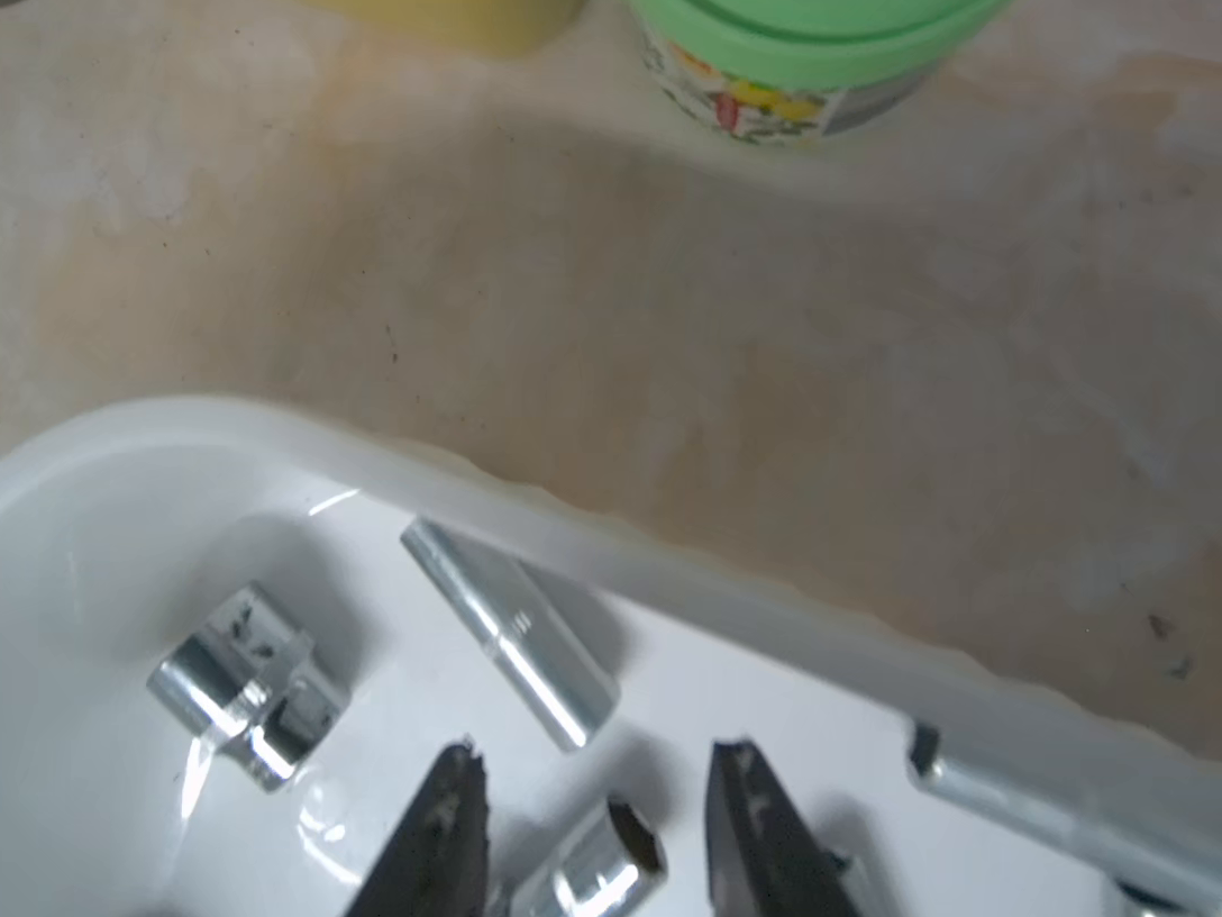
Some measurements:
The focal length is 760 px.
the stubby chrome socket located at [245, 688] physical width: 3.0 cm.
the stubby chrome socket located at [245, 688] observed depth: 13.9 cm.
